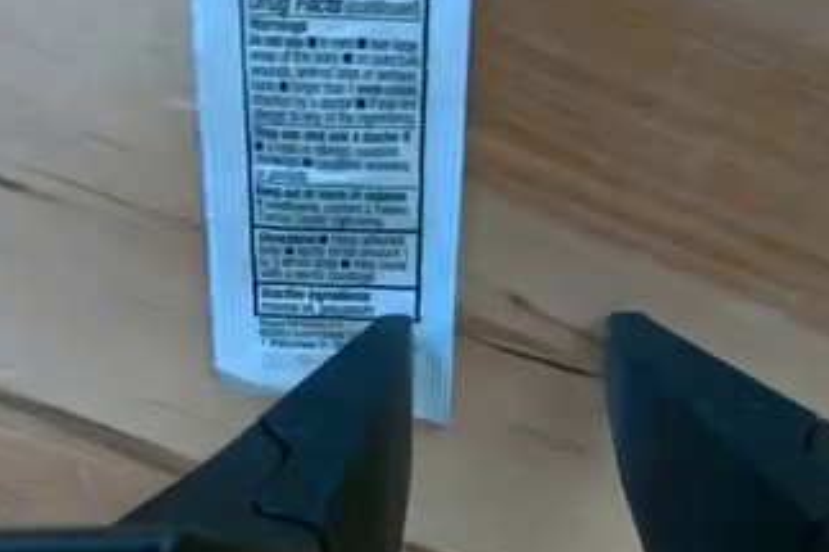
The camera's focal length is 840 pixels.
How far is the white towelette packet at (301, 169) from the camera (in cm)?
9.5
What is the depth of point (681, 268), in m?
0.097
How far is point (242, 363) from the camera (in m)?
0.105
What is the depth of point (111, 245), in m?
0.102
